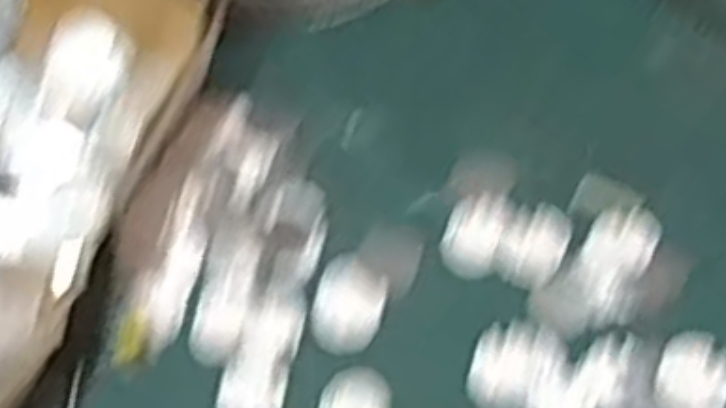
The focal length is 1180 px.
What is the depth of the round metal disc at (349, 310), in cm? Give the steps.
Endpoints: (349, 253), (349, 354)
Real size ≈ 3.7 cm
Apparent size = 354 − 253 = 101 px
Depth = focal length × real size ÷ apparent size = 1180 × 3.7 ÷ 101 = 43.2 cm
